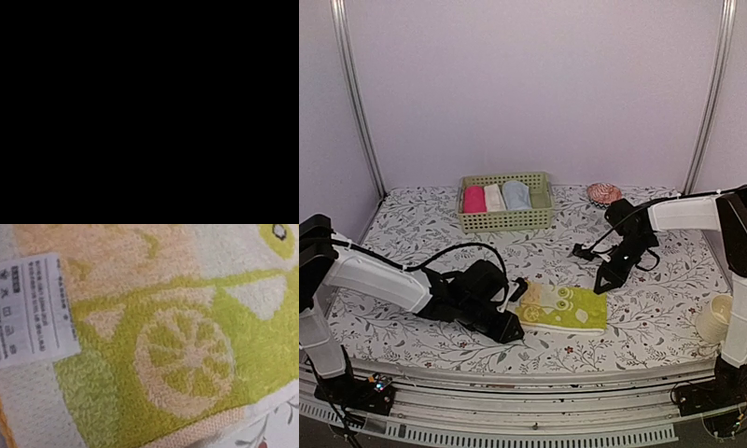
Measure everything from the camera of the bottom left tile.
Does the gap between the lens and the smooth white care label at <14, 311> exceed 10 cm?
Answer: no
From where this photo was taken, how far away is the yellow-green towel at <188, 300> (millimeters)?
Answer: 95 mm
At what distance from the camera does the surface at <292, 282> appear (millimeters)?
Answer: 112 mm
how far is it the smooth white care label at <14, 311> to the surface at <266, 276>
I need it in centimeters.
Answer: 9.9 cm
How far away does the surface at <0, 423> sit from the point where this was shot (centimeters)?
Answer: 7.8 cm
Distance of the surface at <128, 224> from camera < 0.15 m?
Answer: yes
